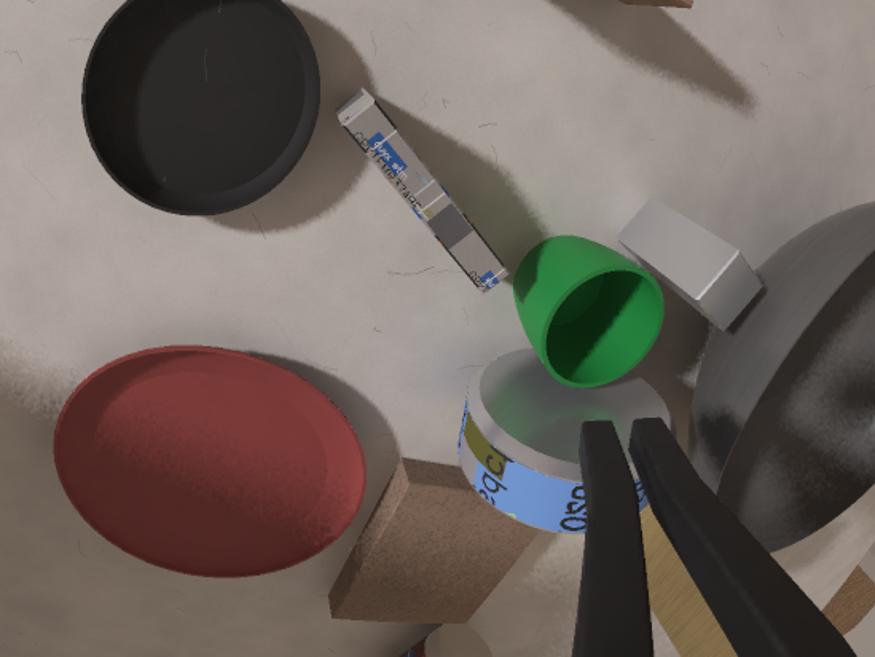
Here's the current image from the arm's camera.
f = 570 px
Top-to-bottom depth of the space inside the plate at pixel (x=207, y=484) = 0.9 cm
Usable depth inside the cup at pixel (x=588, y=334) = 3.8 cm
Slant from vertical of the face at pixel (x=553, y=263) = 6 degrees
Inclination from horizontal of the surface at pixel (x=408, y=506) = 1 degree
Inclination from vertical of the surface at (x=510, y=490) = 38 degrees
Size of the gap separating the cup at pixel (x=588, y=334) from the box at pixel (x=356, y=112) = 1.6 cm
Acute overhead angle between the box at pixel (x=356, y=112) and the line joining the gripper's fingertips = 56 degrees
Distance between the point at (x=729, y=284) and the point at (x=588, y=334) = 6.8 cm
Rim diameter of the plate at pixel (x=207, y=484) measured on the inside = 14.1 cm
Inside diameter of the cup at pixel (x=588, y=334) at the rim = 4.8 cm
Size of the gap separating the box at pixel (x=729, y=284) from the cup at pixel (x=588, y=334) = 0.5 cm
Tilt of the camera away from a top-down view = 34 degrees
